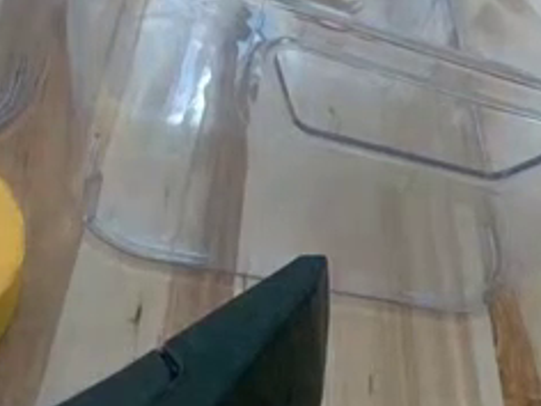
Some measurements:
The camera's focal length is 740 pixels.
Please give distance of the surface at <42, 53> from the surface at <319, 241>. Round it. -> about 0.13 m
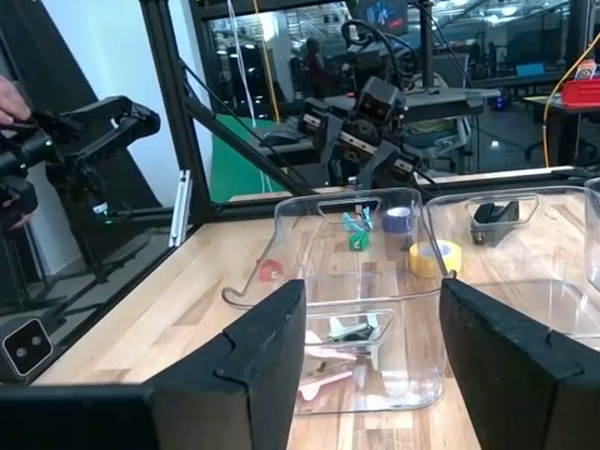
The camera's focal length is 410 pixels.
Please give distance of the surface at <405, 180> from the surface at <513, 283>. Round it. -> about 0.24 m
